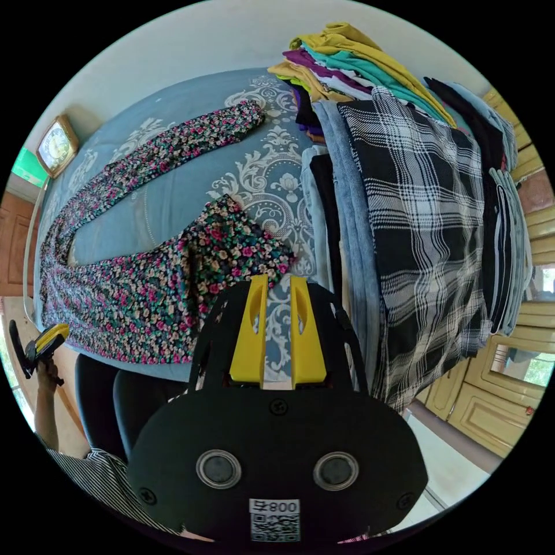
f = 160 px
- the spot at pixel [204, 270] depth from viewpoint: 18 centimetres
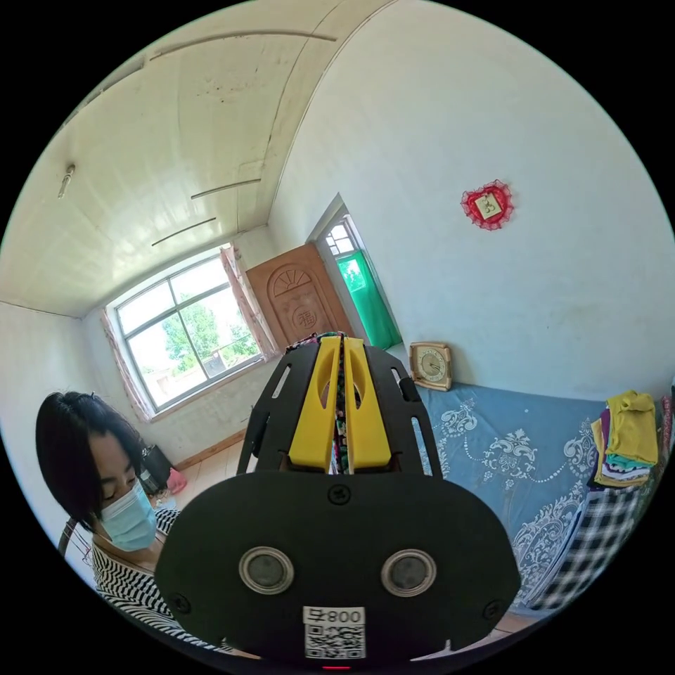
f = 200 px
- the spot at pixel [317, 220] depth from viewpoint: 160 centimetres
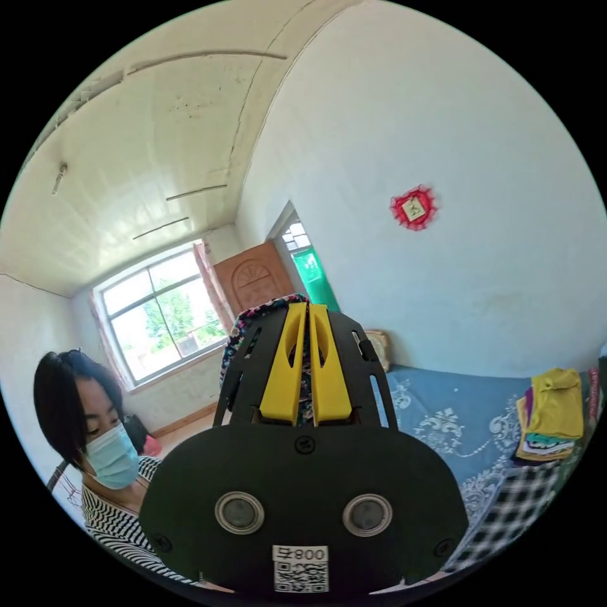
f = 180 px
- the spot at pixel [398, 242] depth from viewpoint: 76 centimetres
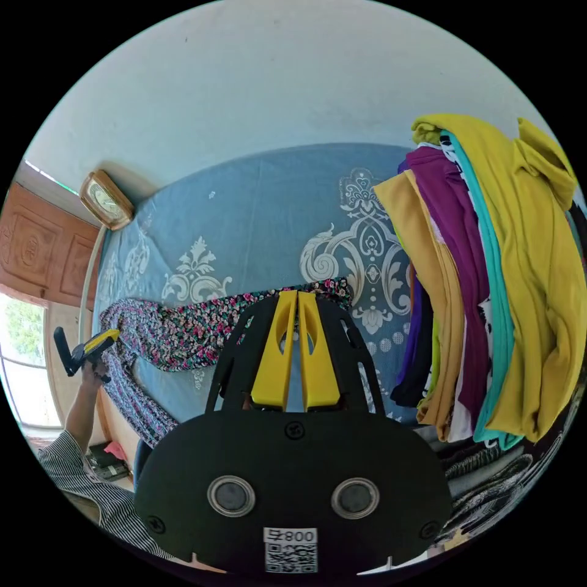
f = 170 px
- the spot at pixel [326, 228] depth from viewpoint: 23 centimetres
